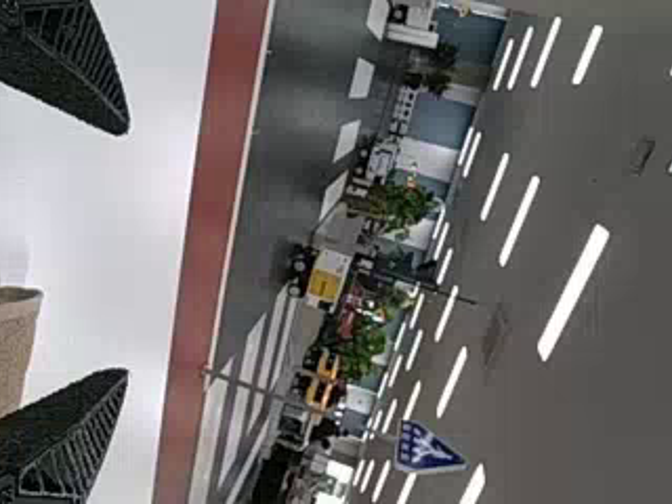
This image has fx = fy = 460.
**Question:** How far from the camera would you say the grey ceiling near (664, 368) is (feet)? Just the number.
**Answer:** 8.4

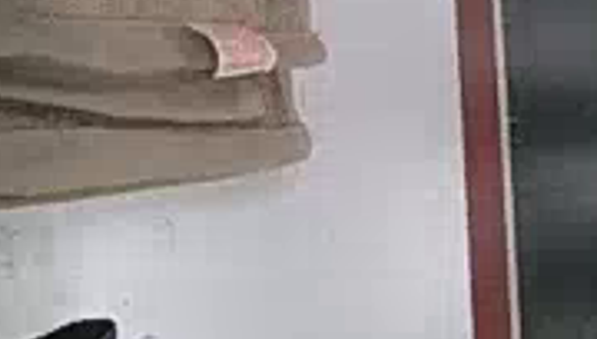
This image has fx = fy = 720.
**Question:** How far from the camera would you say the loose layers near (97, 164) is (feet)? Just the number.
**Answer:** 0.7

